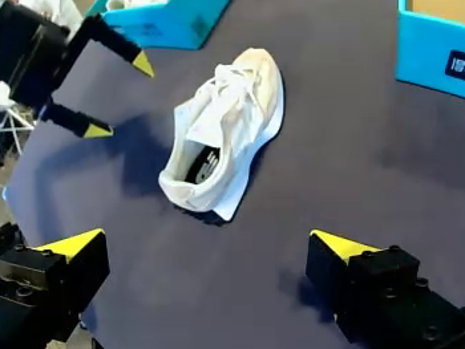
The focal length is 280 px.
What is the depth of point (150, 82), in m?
0.636
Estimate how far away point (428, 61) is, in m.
0.288
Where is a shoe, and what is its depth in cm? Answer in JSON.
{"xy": [223, 133], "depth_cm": 35.1}
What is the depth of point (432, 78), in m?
0.309
